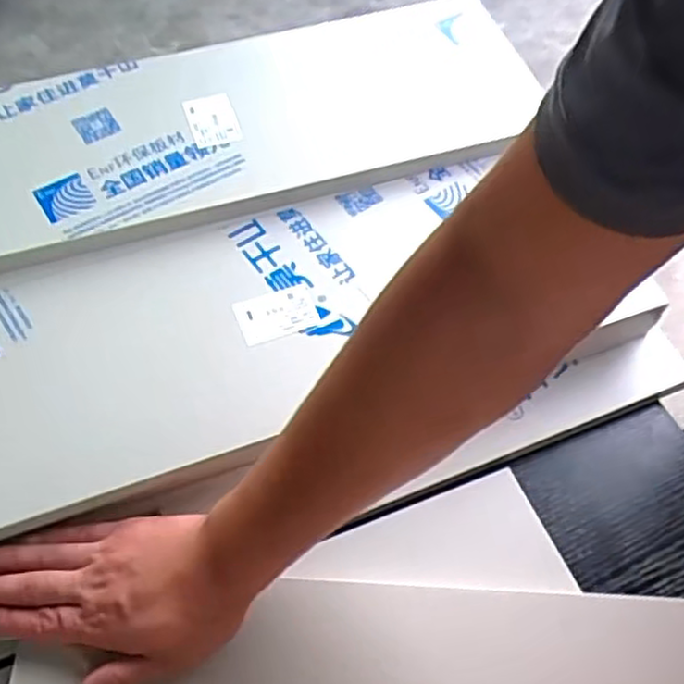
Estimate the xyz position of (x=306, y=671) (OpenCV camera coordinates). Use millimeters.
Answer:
(-23, 217, 463)

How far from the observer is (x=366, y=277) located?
22.65 inches

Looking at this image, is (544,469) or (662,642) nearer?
(662,642)

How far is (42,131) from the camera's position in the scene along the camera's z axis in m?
0.62

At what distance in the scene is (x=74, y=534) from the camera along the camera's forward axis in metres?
0.47

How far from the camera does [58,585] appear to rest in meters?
0.45

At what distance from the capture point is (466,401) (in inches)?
14.82

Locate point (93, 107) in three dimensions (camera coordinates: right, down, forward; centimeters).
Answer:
(-22.0, -20.6, 64.4)

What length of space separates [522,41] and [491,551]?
1619 millimetres

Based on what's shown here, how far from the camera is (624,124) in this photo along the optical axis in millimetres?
263

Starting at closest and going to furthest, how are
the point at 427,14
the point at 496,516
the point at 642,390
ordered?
the point at 496,516 < the point at 642,390 < the point at 427,14

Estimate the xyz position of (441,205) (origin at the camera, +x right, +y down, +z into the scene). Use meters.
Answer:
(0.083, -0.114, 0.616)

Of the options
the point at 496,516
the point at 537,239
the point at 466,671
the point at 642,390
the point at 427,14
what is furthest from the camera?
the point at 427,14

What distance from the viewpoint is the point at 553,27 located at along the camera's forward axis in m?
1.83

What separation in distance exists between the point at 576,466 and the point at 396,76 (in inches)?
17.29

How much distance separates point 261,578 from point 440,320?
19.8 centimetres

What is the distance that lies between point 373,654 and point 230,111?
0.46 metres

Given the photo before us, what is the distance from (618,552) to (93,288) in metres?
0.45

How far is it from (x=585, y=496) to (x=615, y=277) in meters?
0.28

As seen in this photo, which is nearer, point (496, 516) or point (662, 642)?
point (662, 642)

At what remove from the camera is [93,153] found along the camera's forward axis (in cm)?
61.3

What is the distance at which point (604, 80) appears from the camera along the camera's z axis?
0.27 metres
